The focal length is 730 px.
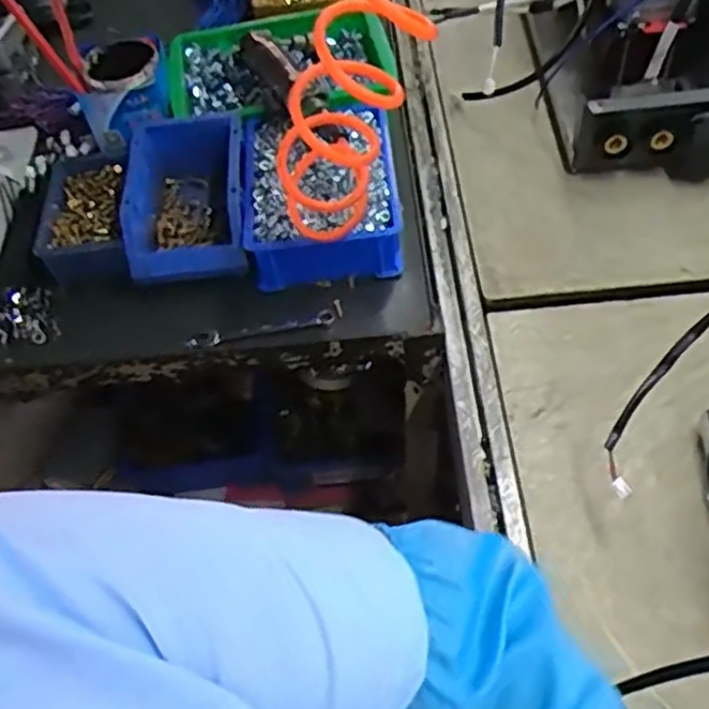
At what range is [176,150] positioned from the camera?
0.792m

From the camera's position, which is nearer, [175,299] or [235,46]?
[175,299]

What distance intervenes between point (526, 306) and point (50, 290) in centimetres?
46.8

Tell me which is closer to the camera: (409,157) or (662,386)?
(662,386)

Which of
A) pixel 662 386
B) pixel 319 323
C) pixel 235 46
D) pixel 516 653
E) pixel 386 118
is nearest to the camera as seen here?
pixel 516 653

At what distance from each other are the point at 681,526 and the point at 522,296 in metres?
0.255

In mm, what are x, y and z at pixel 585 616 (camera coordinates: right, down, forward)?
(168, 191, 535)

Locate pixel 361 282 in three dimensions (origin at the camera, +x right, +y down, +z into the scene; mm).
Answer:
(7, -71, 725)

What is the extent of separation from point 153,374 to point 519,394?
0.340 metres

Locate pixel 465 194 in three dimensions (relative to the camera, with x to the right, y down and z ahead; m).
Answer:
(0.123, -0.178, 0.817)

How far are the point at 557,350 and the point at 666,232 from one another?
189mm

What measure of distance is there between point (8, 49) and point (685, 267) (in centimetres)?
86.0

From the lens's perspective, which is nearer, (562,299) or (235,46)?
(562,299)

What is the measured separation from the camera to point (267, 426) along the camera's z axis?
3.666 ft

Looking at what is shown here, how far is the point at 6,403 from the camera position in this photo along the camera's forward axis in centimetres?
74.4

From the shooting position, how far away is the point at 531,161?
2.731 feet

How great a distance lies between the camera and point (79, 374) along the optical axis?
68.8cm

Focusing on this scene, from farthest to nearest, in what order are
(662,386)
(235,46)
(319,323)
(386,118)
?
1. (235,46)
2. (386,118)
3. (319,323)
4. (662,386)

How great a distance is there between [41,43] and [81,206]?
0.635 feet

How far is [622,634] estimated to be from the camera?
0.523m

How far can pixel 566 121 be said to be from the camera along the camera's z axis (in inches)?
33.95

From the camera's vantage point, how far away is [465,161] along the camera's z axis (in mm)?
845

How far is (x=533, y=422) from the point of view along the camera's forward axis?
62.9 cm
